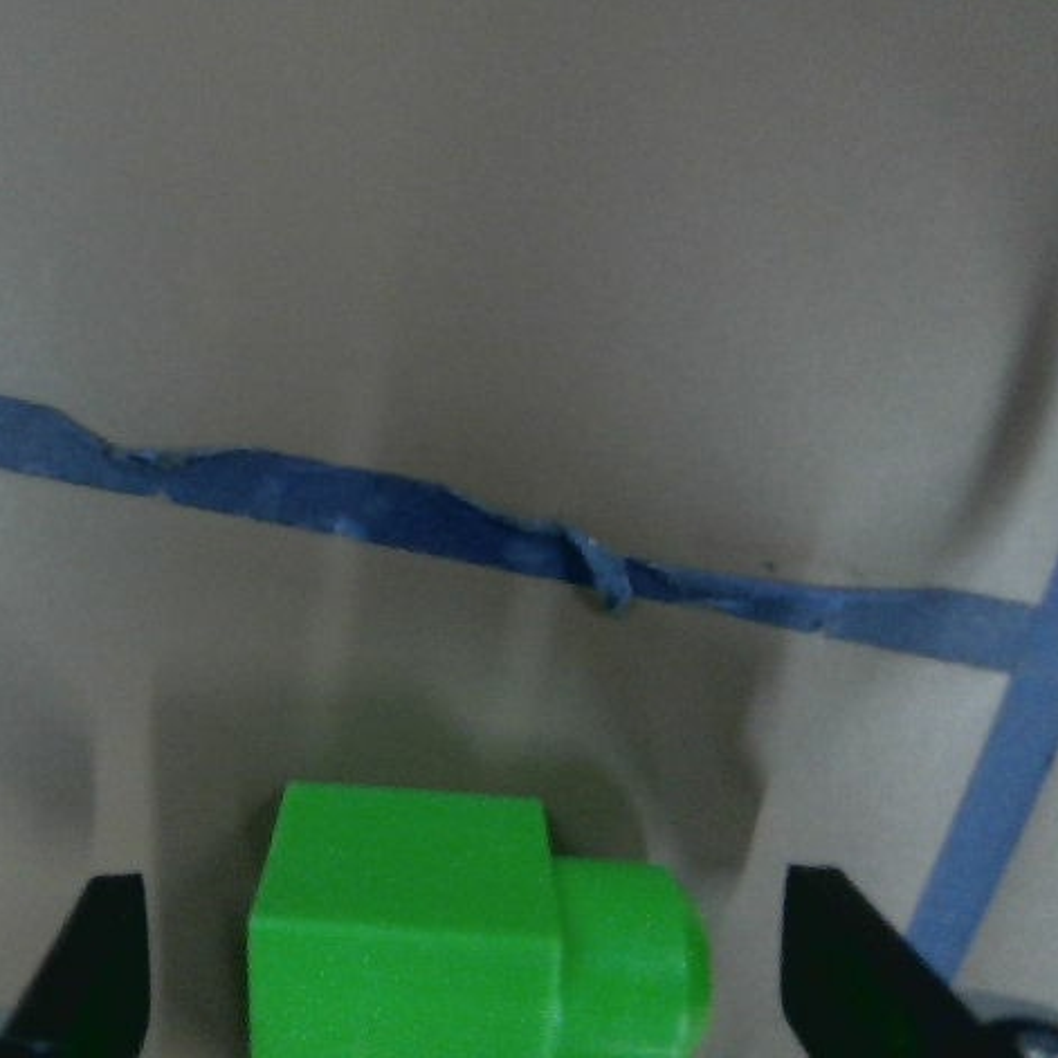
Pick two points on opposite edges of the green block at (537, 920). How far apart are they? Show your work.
True size ≈ 5.7 cm
Opposite edges: (250, 920), (697, 920)
Apparent size = 697 - 250 = 447 px
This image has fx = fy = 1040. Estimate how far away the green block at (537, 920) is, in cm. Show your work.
Depth = focal length × true size / apparent size = 1040 × 5.7 / 447 = 13.3 cm
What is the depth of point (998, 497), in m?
0.132
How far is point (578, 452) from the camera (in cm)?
13.5
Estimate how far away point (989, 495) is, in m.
0.132
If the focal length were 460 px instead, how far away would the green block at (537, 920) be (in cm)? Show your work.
Depth = focal length × true size / apparent size = 460 × 5.7 / 447 = 5.9 cm
